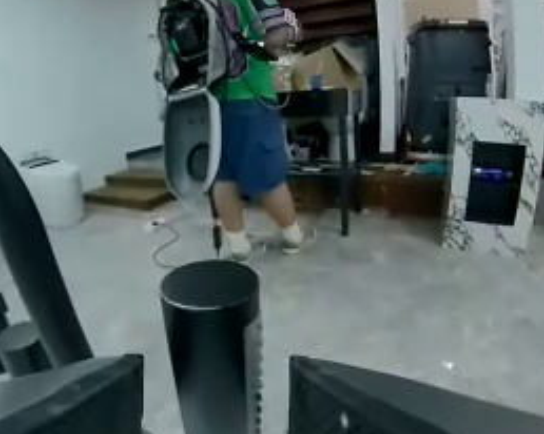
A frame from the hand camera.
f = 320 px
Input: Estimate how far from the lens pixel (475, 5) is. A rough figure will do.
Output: 254 cm
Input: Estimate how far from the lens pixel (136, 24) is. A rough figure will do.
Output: 332 cm
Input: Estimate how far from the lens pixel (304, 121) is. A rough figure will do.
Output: 255 cm
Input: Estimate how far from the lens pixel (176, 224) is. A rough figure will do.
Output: 224 cm
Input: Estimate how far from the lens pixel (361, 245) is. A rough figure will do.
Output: 182 cm
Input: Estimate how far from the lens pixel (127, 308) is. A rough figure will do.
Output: 131 cm
